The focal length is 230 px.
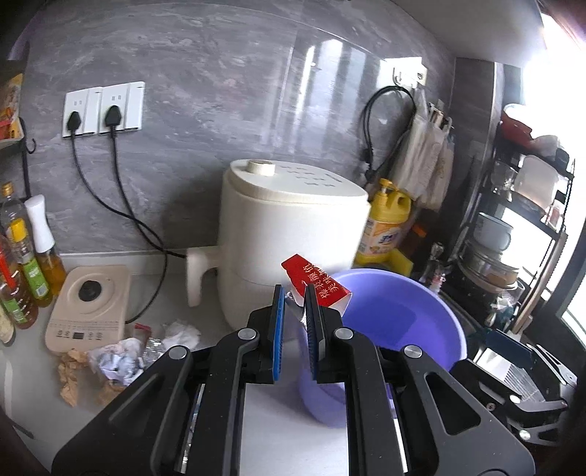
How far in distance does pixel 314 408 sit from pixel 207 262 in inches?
10.10

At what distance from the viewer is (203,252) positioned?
32.1 cm

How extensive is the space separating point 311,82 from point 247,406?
0.567 m

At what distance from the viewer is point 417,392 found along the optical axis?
4.5 centimetres

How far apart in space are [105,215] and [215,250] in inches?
10.27

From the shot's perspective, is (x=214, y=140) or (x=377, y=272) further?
(x=214, y=140)

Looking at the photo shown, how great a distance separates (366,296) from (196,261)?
0.251m

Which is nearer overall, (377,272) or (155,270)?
(377,272)

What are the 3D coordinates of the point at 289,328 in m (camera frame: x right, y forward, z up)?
(-0.004, 0.326, -0.143)

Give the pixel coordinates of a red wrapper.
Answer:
(317, 285)

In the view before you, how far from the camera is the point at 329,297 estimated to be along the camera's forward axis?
0.151 m

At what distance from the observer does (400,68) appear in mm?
423

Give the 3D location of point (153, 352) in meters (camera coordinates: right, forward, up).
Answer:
(-0.193, 0.238, -0.163)

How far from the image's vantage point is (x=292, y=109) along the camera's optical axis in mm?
397

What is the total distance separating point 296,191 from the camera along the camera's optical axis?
0.241 metres

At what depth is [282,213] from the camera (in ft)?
0.773

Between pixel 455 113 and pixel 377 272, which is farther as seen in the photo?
pixel 455 113

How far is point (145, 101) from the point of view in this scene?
0.900 ft
